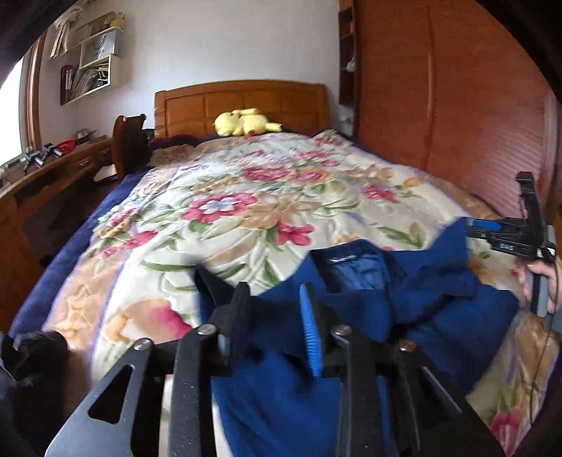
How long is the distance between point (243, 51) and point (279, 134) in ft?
2.66

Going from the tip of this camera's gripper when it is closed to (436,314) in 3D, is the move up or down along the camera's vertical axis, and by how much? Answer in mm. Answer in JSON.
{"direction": "down", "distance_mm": 71}

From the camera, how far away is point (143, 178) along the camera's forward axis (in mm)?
795

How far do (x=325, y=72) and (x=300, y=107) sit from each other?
1.475ft

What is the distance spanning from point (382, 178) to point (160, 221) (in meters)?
0.78

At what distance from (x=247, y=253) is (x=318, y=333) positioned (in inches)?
13.42

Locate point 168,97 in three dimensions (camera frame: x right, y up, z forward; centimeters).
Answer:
(-80.6, 104.3, 123.1)

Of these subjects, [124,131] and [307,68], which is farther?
[307,68]

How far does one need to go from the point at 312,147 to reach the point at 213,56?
1099mm

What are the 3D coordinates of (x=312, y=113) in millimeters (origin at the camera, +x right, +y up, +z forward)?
(308, 1015, 1561)

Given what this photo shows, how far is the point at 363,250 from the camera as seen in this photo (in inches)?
14.84

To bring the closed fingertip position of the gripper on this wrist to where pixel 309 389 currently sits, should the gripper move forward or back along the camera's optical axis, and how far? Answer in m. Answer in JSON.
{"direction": "forward", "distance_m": 0.036}

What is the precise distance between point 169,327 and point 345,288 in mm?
263

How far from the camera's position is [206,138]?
1.30 m

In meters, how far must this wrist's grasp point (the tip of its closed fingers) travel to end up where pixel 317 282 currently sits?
0.18

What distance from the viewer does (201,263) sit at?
37.9 cm

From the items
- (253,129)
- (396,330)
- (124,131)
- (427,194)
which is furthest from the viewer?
(253,129)

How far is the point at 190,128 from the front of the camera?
137.0cm

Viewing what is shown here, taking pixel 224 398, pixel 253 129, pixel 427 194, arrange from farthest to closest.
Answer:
pixel 253 129, pixel 427 194, pixel 224 398

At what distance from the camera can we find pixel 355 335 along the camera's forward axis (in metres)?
0.07

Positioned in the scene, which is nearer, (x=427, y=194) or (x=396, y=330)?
(x=396, y=330)

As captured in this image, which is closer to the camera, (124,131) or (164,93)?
(124,131)

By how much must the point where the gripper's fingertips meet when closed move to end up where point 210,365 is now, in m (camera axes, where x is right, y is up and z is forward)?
(-0.022, -0.009, -0.068)

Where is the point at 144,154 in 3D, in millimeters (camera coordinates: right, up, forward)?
(-814, 507, 1095)

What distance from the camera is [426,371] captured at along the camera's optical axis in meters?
0.05

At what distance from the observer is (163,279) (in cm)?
34.0

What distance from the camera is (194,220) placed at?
20.25 inches
